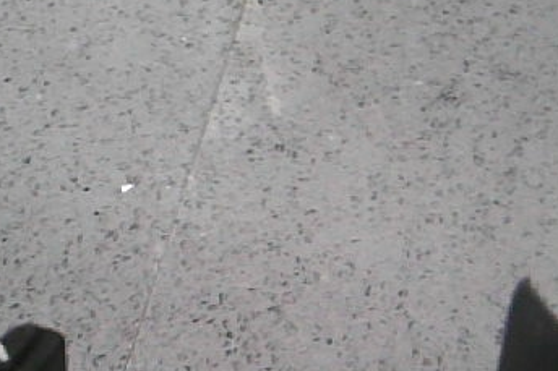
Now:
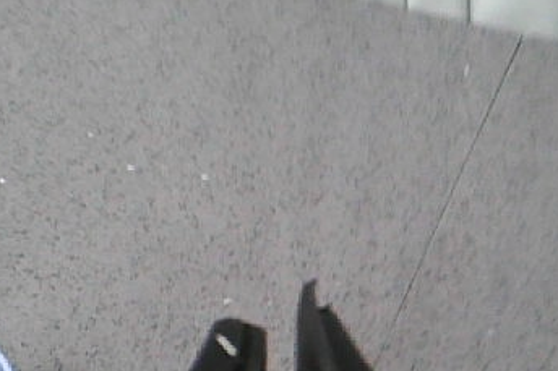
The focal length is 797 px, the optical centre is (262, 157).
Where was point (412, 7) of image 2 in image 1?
out of view
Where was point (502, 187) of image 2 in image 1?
out of view
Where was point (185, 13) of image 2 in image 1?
out of view
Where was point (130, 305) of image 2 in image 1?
out of view
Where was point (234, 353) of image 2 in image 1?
on the gripper
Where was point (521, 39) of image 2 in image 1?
out of view
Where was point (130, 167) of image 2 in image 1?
out of view
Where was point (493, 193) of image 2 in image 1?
out of view
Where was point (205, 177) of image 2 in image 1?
out of view
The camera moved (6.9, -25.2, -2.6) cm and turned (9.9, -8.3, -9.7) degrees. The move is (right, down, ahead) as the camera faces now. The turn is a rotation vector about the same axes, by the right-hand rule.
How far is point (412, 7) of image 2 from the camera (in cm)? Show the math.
Match in image 1: out of view, so can't triangulate
Depth by eye ≈ 61.3 cm
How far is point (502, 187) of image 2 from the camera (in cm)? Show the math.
Match in image 1: out of view, so can't triangulate
Depth by eye ≈ 51.0 cm
